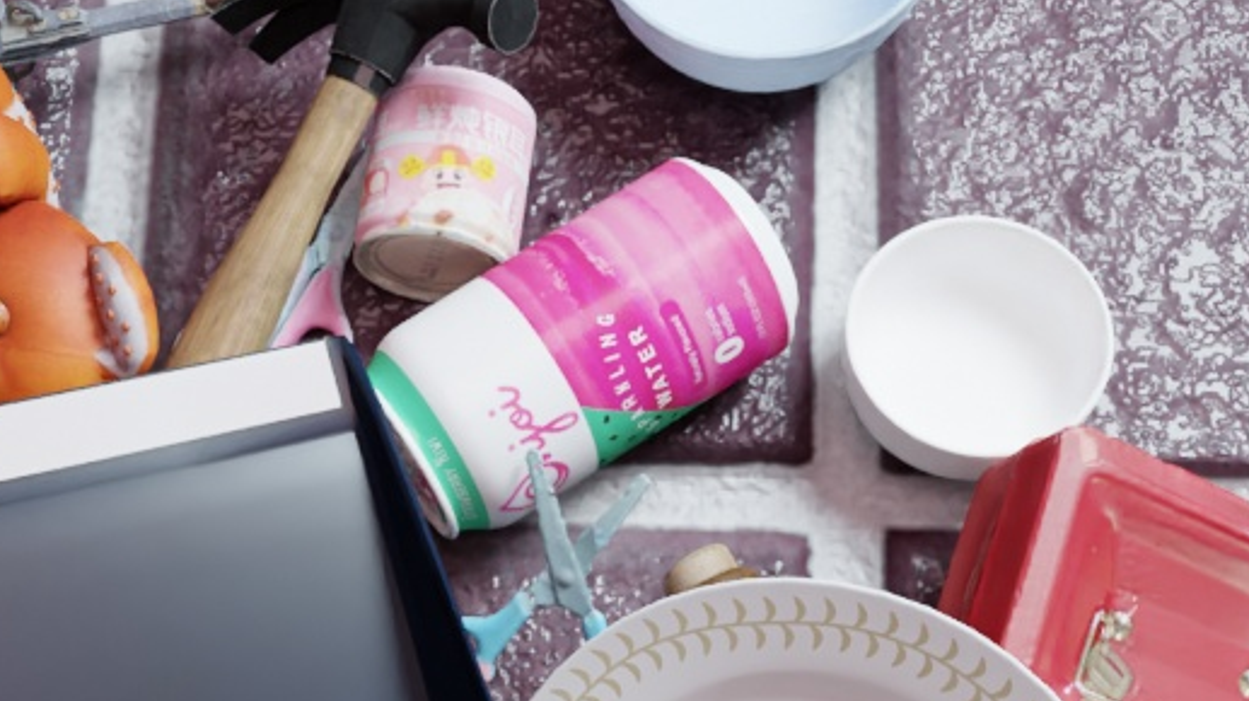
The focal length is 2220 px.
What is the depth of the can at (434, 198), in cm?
90.5
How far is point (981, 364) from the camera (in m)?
0.860
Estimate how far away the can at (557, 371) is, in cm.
87.1
